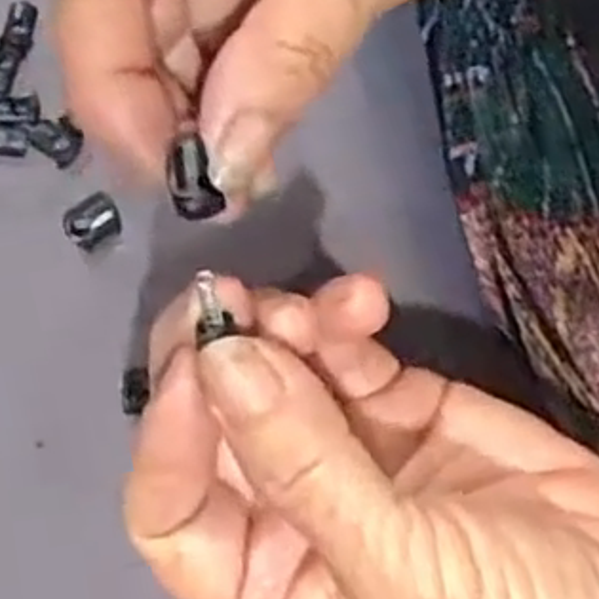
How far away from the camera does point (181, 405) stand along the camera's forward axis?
9.00 inches

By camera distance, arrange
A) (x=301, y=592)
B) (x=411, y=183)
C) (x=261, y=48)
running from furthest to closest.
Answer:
1. (x=411, y=183)
2. (x=301, y=592)
3. (x=261, y=48)

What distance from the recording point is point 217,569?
0.246 metres

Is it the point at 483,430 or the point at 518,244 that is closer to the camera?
the point at 483,430

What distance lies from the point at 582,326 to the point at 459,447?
0.213 feet

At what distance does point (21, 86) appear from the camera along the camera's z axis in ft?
1.078

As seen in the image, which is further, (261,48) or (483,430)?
(483,430)

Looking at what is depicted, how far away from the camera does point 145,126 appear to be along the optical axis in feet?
0.710

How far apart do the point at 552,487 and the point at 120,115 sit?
4.74 inches

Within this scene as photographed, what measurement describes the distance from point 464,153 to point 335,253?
0.063m

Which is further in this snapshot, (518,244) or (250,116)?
(518,244)

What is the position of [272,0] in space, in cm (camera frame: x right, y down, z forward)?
(-0.5, -5.6, 21.6)

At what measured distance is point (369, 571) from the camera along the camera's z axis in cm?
21.9

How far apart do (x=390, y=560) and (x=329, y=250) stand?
0.129m

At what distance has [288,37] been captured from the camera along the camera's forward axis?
0.216m

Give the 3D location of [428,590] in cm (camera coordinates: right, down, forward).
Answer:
(2.3, 5.2, 21.9)

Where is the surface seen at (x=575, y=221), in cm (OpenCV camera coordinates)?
(7.5, -2.2, 32.7)

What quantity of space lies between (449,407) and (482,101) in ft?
0.413

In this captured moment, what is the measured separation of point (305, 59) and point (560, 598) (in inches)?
4.32

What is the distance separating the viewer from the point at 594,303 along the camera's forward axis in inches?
12.21

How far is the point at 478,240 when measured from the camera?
1.206ft

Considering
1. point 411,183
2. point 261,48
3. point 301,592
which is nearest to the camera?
point 261,48

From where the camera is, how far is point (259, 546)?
0.247 metres
